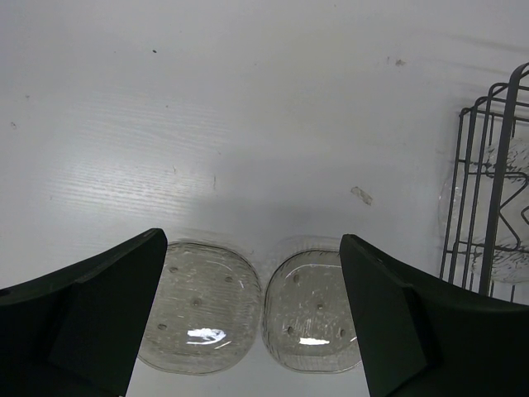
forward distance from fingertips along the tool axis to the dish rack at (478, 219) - 6.3 in
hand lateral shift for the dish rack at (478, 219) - 10.7 in right
